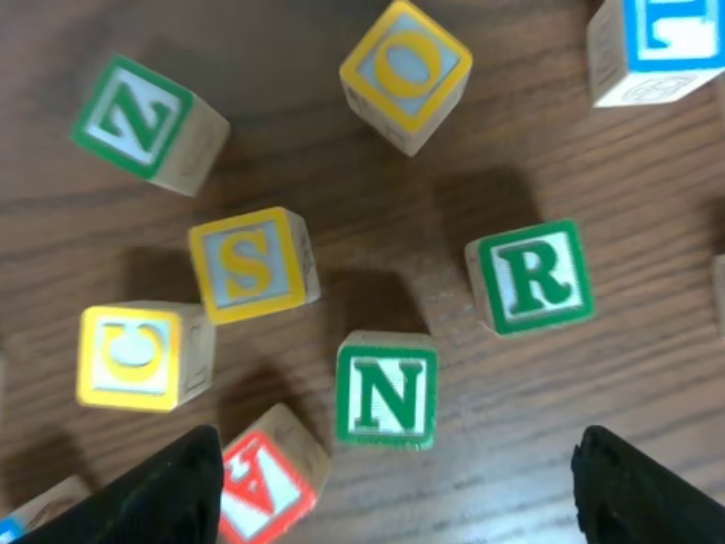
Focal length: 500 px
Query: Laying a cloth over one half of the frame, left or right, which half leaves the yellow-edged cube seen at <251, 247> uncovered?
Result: Right.
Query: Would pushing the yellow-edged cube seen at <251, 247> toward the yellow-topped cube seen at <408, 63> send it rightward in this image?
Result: Yes.
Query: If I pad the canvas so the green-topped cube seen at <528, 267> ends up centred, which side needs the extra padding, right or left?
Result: Right.
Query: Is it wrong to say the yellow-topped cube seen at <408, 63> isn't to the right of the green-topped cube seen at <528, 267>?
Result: No.
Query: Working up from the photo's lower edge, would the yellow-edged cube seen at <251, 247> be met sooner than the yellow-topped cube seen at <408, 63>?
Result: Yes.
